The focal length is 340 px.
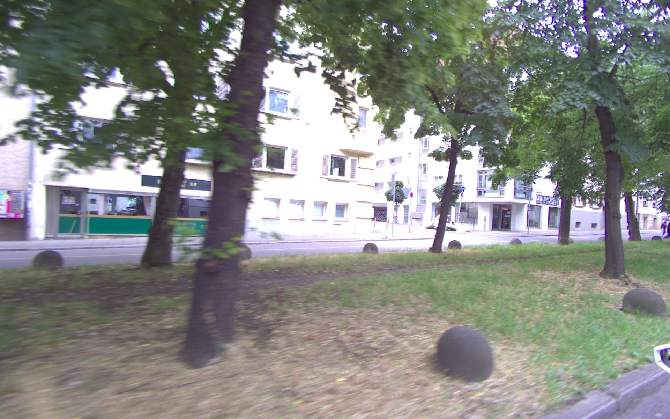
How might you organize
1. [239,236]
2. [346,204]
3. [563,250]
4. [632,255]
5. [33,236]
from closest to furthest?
[239,236], [632,255], [563,250], [33,236], [346,204]

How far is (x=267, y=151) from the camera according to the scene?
9.48 ft

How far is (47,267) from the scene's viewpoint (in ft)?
21.0

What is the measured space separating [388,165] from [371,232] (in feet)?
80.8

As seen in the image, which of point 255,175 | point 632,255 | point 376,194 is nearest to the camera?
point 255,175

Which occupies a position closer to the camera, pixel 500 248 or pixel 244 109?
pixel 244 109

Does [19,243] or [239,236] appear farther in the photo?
[19,243]

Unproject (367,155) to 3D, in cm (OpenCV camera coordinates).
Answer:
(194, -348, 2185)

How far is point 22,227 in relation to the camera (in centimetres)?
1352

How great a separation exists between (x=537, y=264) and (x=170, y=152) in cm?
805

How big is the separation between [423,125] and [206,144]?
2322mm

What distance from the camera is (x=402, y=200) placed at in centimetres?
4024

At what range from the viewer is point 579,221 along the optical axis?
118 ft

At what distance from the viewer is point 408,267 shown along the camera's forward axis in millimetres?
7244

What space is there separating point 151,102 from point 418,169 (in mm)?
38245

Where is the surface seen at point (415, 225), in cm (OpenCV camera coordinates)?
(700, 112, 3102)

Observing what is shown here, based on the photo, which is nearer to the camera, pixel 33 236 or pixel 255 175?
pixel 255 175

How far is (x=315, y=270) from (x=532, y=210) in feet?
105

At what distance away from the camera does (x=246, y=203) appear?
3014 mm

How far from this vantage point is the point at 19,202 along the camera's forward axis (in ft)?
43.3

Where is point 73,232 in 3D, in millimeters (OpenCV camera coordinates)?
(-11292, 815, 14705)

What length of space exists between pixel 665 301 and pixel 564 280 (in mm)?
1379

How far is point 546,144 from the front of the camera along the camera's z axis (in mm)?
13250
